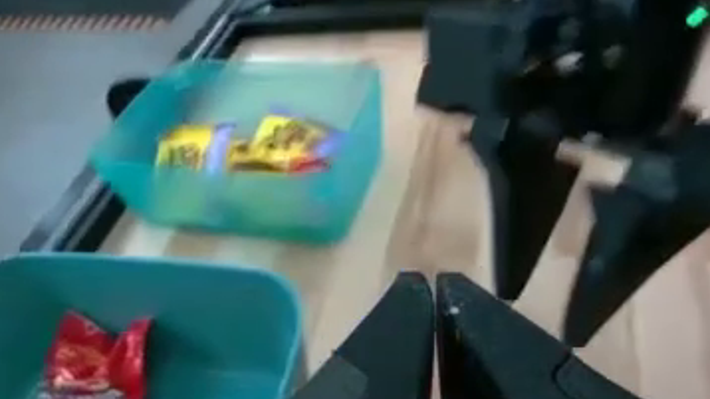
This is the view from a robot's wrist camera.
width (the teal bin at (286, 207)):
198 millimetres
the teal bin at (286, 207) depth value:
413 millimetres
